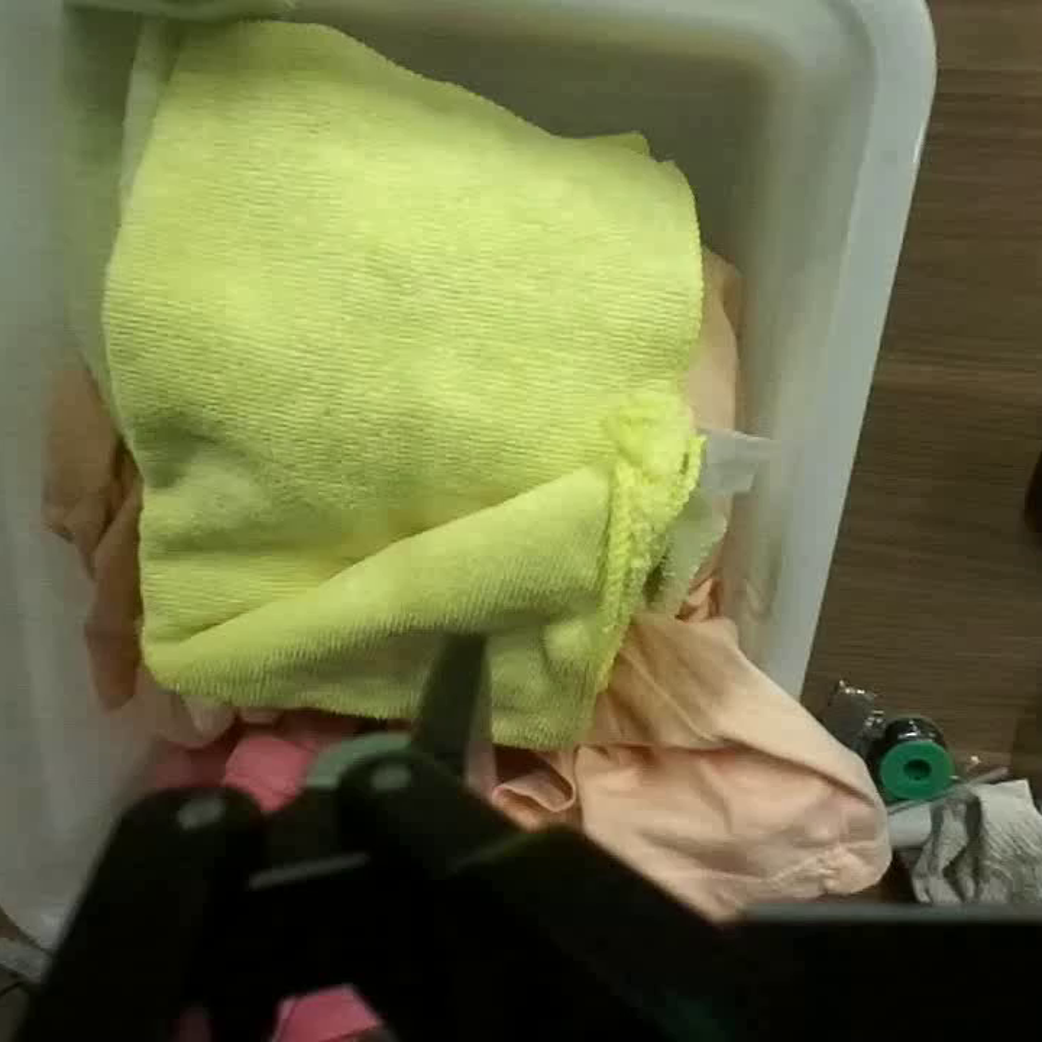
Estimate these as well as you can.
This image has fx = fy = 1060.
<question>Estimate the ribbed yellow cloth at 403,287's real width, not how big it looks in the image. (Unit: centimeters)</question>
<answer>16.5 cm</answer>
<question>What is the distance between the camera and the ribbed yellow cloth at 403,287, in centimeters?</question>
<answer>28.8 cm</answer>
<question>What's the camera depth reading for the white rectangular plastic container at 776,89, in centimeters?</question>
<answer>33.3 cm</answer>
